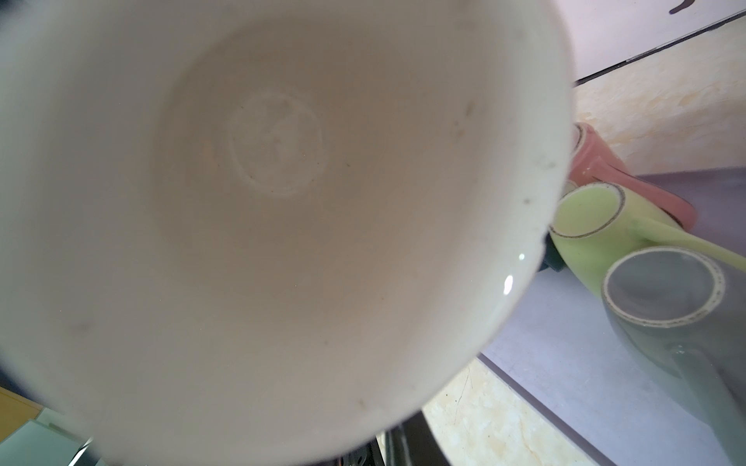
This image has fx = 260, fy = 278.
gap fingertips the grey ceramic mug - 18.5 centimetres
